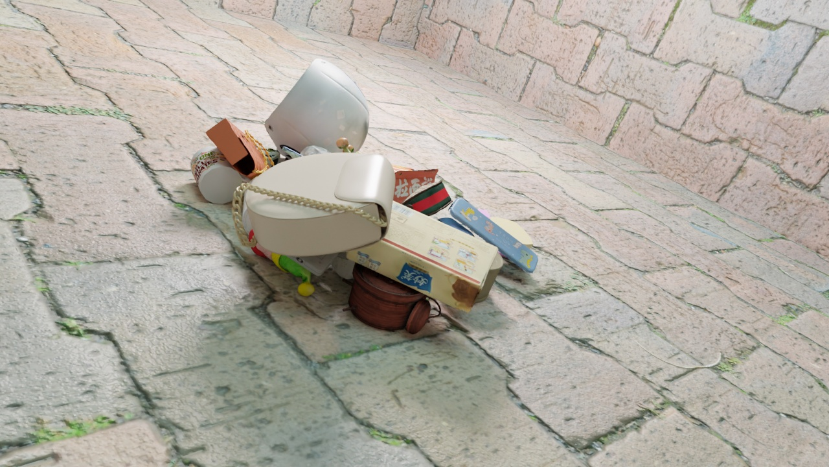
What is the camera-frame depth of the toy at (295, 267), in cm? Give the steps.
Opposite edges: (254, 252), (352, 265)
True span across the line of sight ≈ 15.7 cm
Span in pixels = √((352 - 254)² + (265 - 252)²) = 99 px
Focal length ≈ 590 px
Depth = focal length × true span / span in pixels = 590 × 15.7 / 99 = 93.6 cm
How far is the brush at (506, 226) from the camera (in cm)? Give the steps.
Opposite edges: (481, 208), (532, 247)
True span across the line of sight ≈ 14.9 cm
Span in pixels = √((532 - 481)² + (247 - 208)²) = 64 px
Depth = focal length × true span / span in pixels = 590 × 14.9 / 64 = 137.4 cm
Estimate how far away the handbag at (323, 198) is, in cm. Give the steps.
Opposite edges: (233, 213), (392, 197)
True span across the line of sight ≈ 23.4 cm
Span in pixels = √((392 - 233)² + (213 - 197)²) = 160 px
Depth = focal length × true span / span in pixels = 590 × 23.4 / 160 = 86.3 cm
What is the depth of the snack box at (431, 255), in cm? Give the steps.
Opposite edges: (346, 252), (471, 308)
True span across the line of sight ≈ 21.5 cm
Span in pixels = √((471 - 346)² + (308 - 252)²) = 137 px
Depth = focal length × true span / span in pixels = 590 × 21.5 / 137 = 92.6 cm
